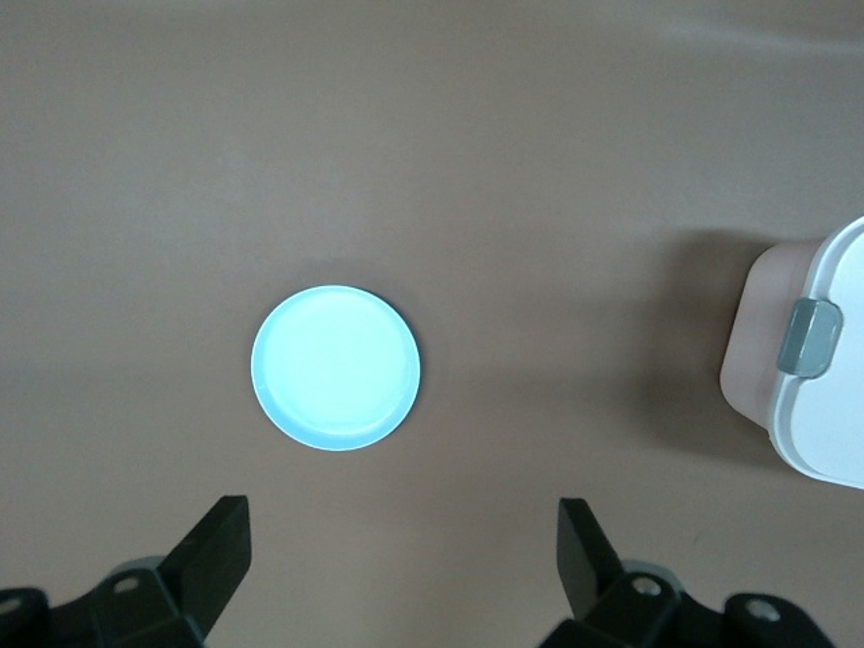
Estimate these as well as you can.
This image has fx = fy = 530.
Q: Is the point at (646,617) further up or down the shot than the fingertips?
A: The point at (646,617) is further down in the shot.
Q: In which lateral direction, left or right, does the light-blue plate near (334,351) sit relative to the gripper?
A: The answer is left.
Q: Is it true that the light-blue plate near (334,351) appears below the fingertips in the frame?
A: No.
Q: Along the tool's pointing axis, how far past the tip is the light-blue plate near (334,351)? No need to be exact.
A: The light-blue plate near (334,351) is 43 cm ahead.
